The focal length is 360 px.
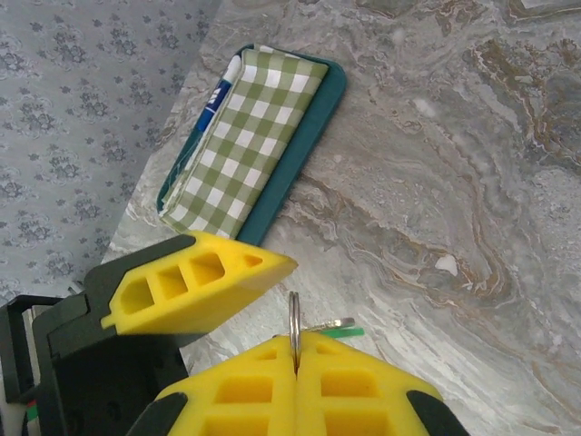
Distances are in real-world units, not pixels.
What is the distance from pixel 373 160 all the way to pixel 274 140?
143 mm

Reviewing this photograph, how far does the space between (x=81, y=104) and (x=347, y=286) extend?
51.5cm

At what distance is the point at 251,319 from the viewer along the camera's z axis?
44.7 centimetres

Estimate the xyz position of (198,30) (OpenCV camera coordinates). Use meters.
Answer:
(-0.183, -0.369, 0.691)

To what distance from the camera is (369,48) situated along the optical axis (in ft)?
1.50

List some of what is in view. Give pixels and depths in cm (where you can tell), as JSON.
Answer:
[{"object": "keyring", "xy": [292, 312]}, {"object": "teal tray", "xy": [302, 144], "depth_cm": 46.5}]

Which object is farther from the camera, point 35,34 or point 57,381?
point 35,34

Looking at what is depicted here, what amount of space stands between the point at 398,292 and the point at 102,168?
21.70 inches

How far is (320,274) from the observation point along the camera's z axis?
41.6 centimetres

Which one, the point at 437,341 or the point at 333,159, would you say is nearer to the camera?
the point at 437,341

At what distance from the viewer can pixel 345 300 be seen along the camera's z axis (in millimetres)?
393

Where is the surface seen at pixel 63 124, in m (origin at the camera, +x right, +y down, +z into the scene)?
(-0.367, -0.150, 0.564)

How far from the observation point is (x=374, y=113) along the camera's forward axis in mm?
432

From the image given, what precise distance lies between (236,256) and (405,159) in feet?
1.05

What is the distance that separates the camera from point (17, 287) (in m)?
0.59

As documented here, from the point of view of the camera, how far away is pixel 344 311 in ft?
1.28

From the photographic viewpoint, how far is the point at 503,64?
0.37 m

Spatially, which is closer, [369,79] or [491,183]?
[491,183]
